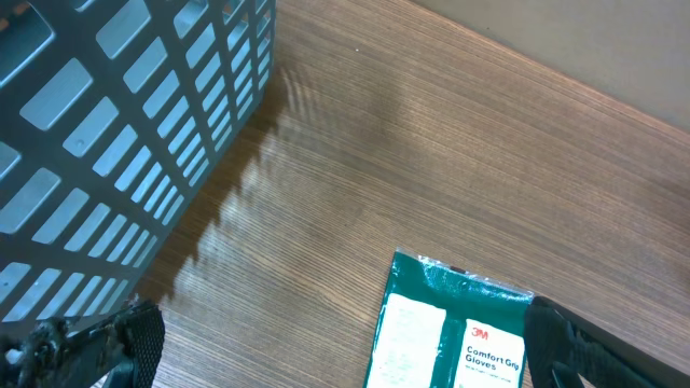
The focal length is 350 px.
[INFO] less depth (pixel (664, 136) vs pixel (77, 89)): pixel (77, 89)
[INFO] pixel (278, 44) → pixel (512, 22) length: 28.3 centimetres
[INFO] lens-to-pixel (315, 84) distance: 39.2 centimetres
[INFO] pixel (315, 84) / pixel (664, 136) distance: 43.0 centimetres
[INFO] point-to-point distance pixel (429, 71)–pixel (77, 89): 36.7 centimetres
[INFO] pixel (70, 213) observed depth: 15.8 centimetres
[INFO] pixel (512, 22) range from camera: 42.0 centimetres
